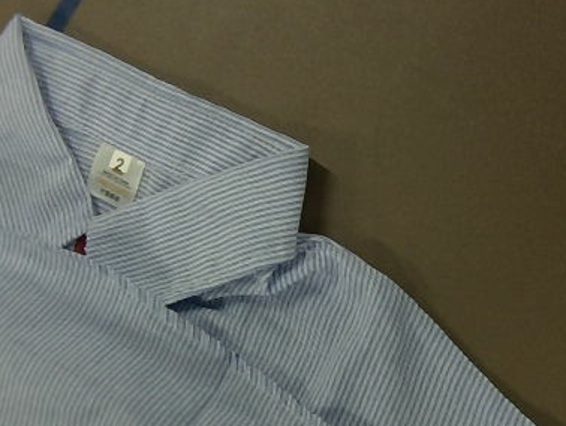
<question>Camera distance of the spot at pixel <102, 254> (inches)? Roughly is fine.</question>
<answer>12</answer>
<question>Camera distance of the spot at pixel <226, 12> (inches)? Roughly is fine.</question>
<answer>12</answer>
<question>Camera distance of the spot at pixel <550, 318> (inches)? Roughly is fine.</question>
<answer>10</answer>
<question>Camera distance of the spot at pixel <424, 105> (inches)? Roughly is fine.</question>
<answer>11</answer>
